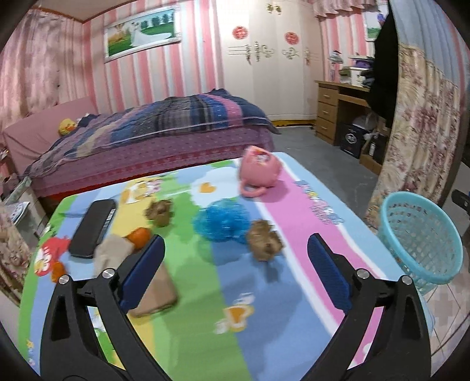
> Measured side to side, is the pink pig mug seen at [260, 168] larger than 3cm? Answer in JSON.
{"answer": true}
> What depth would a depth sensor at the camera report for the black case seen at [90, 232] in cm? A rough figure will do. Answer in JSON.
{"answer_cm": 26}
